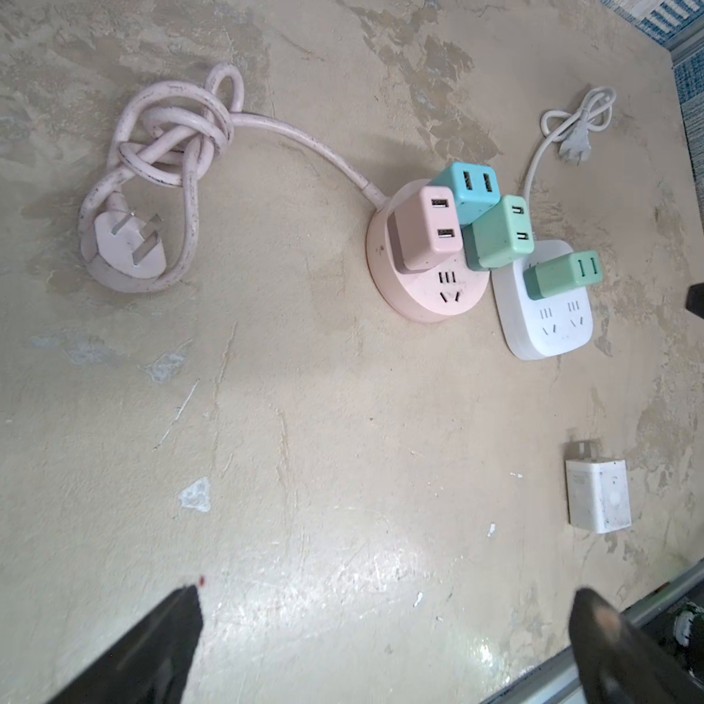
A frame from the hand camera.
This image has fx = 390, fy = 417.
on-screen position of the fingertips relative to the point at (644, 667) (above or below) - Above.
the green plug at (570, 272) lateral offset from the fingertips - Right: 6 inches.
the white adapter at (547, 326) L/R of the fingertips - Right.
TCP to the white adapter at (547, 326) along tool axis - 10 inches.
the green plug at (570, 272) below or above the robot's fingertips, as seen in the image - Above.
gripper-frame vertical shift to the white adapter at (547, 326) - Down: 2 inches.
